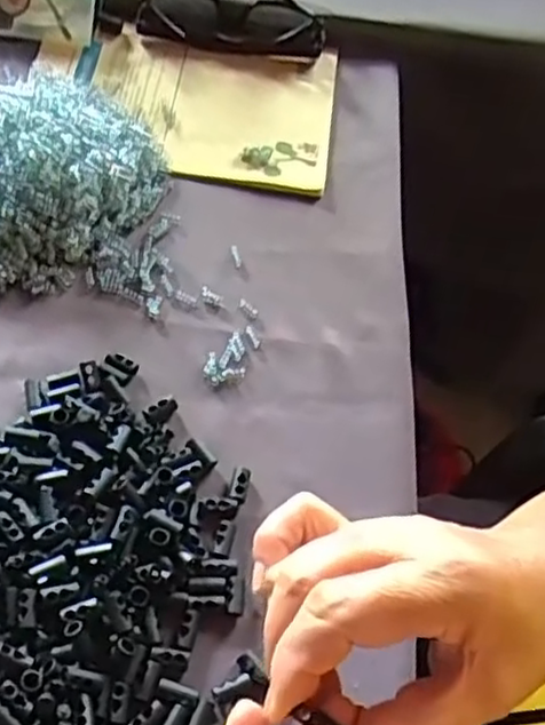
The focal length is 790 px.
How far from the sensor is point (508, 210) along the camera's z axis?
74.1 cm

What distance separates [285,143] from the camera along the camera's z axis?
0.55 m

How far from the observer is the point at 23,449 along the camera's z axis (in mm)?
388

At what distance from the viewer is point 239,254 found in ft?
1.61

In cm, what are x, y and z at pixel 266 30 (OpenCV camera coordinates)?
(-0.8, -23.8, 59.9)

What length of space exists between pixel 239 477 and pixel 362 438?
7.2cm

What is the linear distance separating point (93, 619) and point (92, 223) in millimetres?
237

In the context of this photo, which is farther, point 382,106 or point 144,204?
point 382,106

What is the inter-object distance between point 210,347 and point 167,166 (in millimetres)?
142

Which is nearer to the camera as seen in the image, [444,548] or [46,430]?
[444,548]

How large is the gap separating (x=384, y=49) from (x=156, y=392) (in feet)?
1.14

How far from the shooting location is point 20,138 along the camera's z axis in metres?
0.46

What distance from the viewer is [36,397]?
412mm

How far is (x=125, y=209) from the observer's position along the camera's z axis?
487mm

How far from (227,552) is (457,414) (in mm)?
785

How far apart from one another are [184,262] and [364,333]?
0.12 metres

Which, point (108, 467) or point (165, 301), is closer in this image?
point (108, 467)

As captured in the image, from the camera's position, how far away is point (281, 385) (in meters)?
0.45

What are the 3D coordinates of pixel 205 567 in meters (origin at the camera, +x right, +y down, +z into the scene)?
(-0.033, 0.100, 0.373)

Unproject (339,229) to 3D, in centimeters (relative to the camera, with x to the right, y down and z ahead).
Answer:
(4.0, -8.3, 51.9)

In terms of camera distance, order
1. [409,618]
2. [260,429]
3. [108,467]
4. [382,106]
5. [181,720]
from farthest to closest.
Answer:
1. [382,106]
2. [260,429]
3. [108,467]
4. [181,720]
5. [409,618]

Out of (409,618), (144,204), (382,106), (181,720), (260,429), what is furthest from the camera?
(382,106)

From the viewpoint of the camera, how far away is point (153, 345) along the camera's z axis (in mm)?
447
